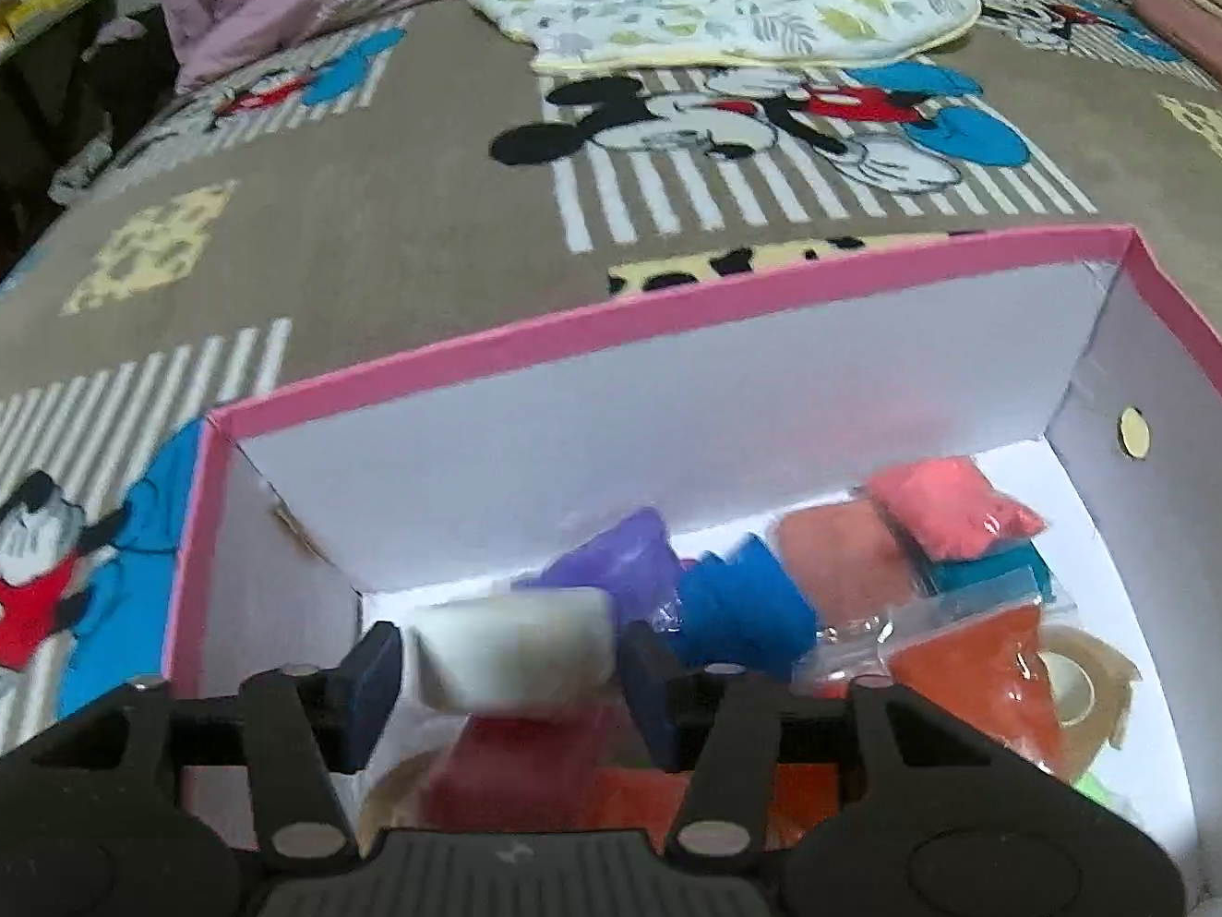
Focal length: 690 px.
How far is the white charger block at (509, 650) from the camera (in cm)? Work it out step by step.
Real size ≈ 2.7 cm
Endpoints: (507, 592), (512, 716)
Apparent size = sqrt((512 - 507)^2 + (716 - 592)^2) = 124 px
Depth = focal length * real size / apparent size = 690 * 2.7 / 124 = 15.0 cm
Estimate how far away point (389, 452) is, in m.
0.185
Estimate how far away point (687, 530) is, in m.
0.224
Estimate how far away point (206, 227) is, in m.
0.478
